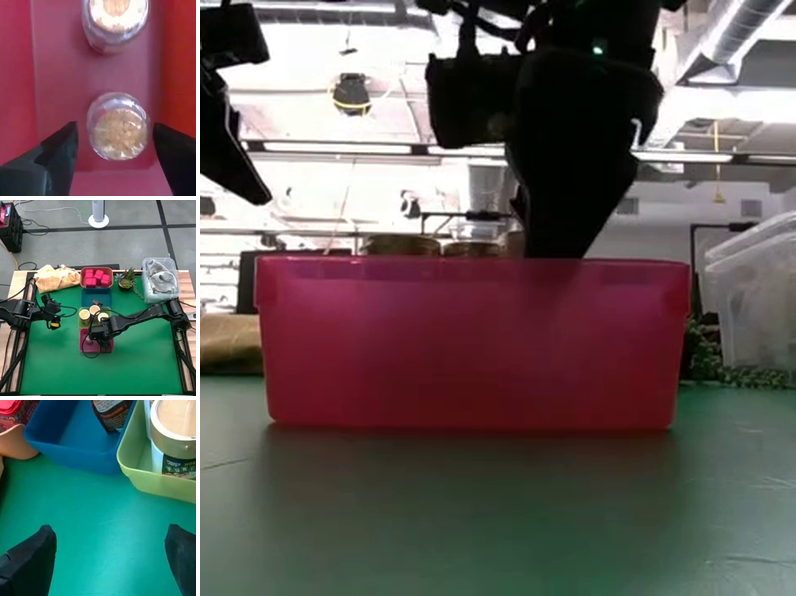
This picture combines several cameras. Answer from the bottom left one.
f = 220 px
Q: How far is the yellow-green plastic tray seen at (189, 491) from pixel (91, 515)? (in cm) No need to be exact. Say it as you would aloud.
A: Twelve centimetres.
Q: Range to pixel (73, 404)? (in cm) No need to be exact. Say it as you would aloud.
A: Thirty-four centimetres.
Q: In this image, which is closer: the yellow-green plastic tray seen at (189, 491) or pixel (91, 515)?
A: The yellow-green plastic tray seen at (189, 491).
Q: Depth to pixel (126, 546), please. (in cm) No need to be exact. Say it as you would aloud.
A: Twenty-five centimetres.
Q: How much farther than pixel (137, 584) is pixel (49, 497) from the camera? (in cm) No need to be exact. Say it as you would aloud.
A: Seven centimetres.
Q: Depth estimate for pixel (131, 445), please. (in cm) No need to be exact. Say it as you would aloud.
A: Twenty-five centimetres.
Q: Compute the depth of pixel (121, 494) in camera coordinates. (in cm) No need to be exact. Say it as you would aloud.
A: Twenty-eight centimetres.
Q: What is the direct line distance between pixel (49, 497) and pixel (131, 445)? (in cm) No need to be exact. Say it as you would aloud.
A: Thirteen centimetres.
